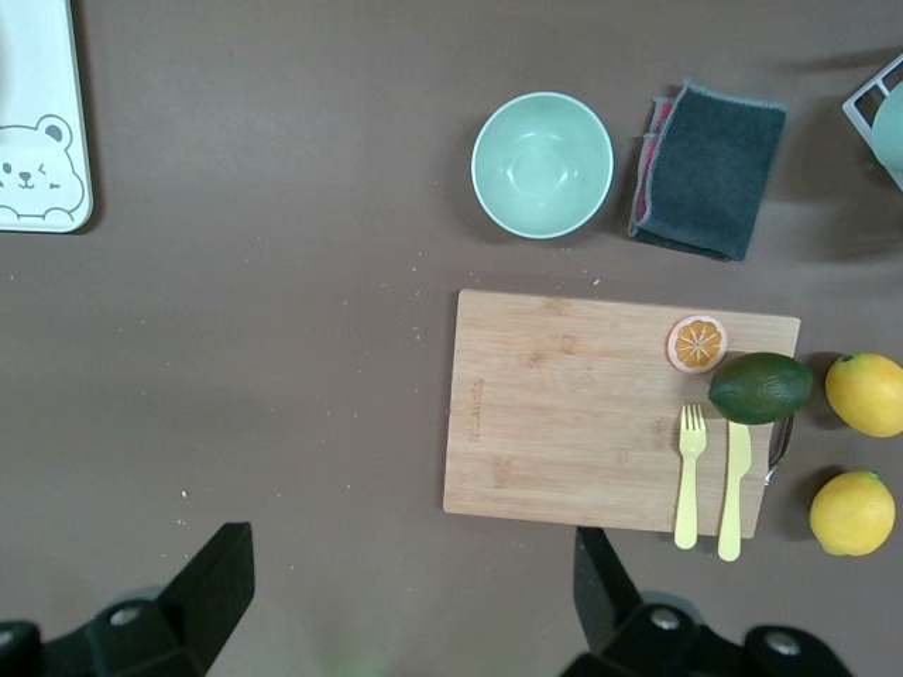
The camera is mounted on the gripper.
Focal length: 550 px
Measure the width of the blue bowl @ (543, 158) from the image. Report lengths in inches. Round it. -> 5
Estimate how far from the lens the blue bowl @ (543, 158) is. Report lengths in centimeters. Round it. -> 50
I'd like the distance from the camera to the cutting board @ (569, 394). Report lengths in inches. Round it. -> 21
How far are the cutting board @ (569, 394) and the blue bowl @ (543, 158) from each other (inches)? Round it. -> 9
